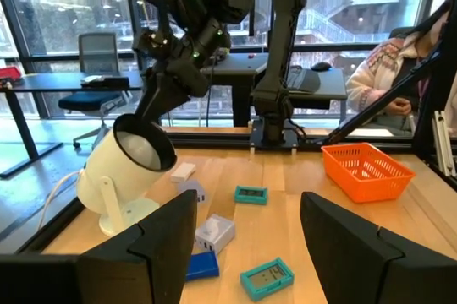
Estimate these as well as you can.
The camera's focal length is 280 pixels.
**Question:** How far the fingers are from the white lamp, in m? Roughly is fine. Reply in plain English.
**Answer:** Right now, the white lamp is 0.34 m from the gripper tips.

